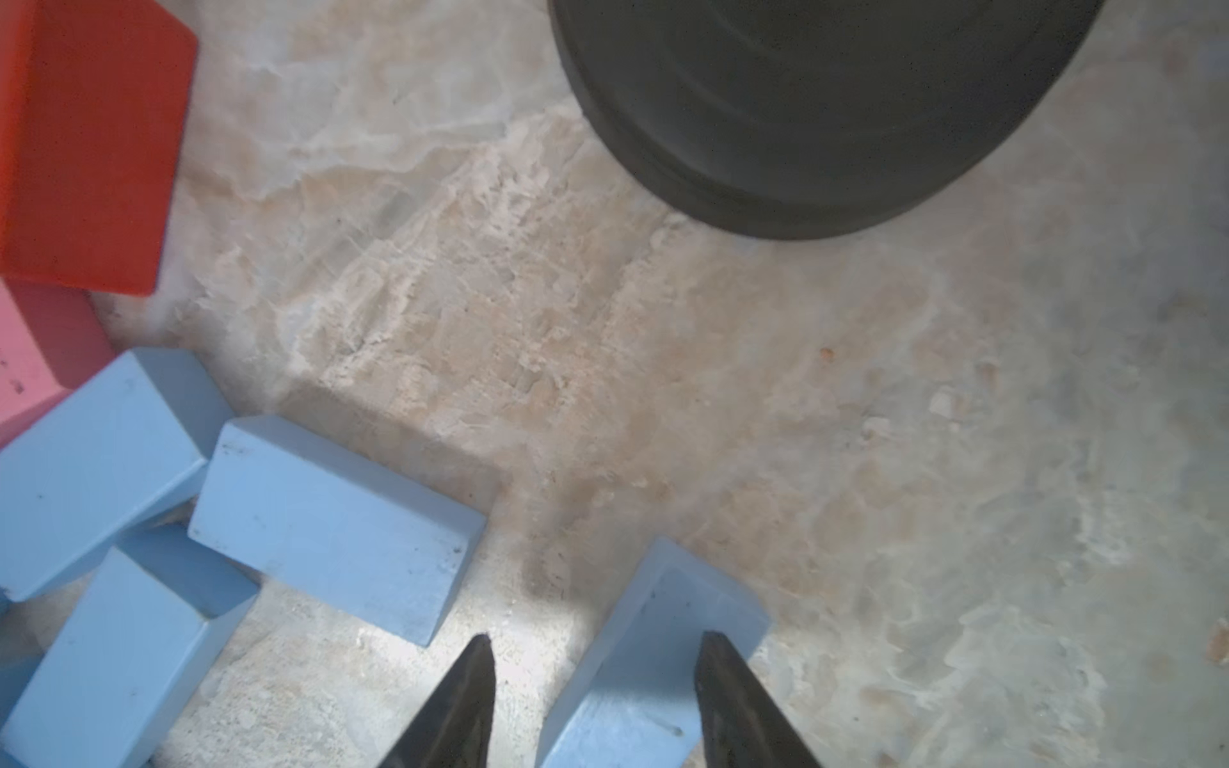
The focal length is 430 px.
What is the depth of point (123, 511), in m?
0.102
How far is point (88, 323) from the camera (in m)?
0.109
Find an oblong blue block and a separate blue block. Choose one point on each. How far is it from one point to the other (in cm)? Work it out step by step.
Oblong blue block: at (112, 459), depth: about 10.0 cm
Separate blue block: at (305, 510), depth: about 10.1 cm
Difference across the image: about 4.6 cm
Depth difference = 10.1 - 10.0 = 0.1 cm
Total distance = sqrt(difference across the image^2 + depth difference^2) = sqrt(4.6^2 + 0.1^2) = 4.6 cm
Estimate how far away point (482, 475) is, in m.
0.114
